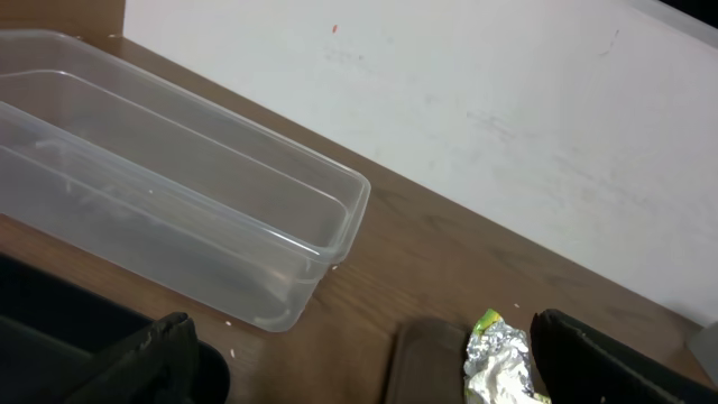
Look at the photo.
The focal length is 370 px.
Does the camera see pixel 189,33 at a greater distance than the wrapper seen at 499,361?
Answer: Yes
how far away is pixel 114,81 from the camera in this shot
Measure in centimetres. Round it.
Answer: About 33 cm.
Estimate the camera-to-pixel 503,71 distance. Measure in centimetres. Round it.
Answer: Depth: 53 cm.
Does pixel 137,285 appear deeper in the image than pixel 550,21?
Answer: No
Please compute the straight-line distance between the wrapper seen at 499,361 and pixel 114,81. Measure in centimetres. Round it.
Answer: Around 41 cm.
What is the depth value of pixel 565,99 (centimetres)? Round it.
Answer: About 52 cm.
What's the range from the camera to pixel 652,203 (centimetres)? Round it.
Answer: Roughly 56 cm.
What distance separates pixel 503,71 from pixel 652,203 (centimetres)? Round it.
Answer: I get 31 cm.
